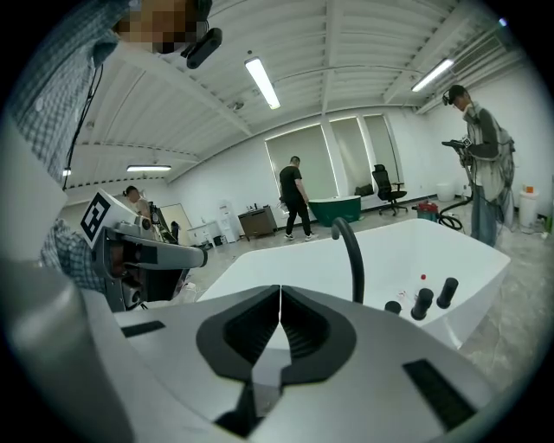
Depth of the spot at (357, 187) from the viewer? About 326.7cm from the camera.
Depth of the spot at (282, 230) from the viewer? About 376.6cm from the camera.
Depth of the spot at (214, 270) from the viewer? About 239.7cm from the camera.
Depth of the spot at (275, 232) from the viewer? About 378.7cm from the camera.
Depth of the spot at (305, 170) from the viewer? About 345.1cm from the camera.
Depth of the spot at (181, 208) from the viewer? About 449.0cm from the camera.
